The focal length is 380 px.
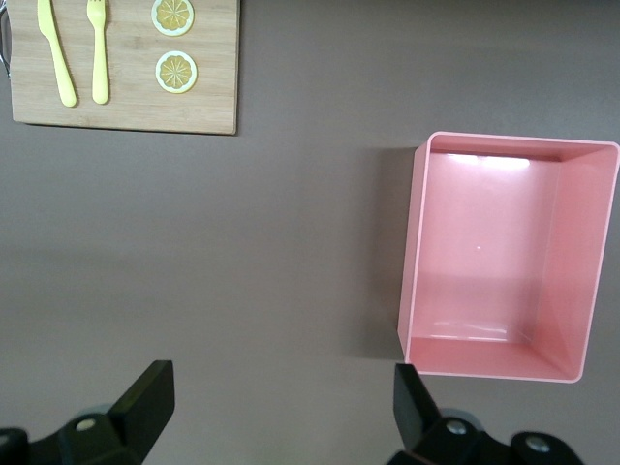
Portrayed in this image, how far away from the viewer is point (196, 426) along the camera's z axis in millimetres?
640

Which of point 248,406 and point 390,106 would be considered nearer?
point 390,106

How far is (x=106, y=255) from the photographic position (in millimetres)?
600

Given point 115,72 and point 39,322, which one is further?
point 39,322

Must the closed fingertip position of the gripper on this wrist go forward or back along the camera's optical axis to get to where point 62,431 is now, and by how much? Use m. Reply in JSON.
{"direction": "back", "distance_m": 0.062}

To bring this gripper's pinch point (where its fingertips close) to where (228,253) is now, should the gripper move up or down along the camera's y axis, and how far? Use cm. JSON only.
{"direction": "up", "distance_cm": 2.9}

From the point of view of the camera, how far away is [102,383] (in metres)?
0.63

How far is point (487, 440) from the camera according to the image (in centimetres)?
10.4

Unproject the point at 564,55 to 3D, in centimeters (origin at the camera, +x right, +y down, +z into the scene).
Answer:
(36.9, -26.1, 54.3)

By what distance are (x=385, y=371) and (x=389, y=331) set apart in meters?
0.07

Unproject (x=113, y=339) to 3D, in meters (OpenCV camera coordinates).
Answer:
(-0.331, 0.176, 0.620)

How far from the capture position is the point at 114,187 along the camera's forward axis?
0.58 meters

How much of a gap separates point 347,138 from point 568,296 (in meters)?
0.39

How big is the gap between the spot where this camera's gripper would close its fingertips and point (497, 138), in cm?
43.2

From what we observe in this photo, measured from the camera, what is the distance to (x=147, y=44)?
1.775 feet

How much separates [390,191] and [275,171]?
180 mm

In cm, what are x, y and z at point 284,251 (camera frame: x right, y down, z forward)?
(-4.4, 2.7, 59.3)

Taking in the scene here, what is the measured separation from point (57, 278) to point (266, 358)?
36.7cm

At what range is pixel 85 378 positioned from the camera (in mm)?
631

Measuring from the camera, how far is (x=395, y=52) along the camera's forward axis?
548mm

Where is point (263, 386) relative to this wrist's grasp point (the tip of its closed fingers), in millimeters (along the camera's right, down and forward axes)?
(-70, 195, 463)

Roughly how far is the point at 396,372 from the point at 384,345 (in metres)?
0.49

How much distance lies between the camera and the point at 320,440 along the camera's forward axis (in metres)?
0.64

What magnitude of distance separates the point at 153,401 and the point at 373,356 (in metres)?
0.53
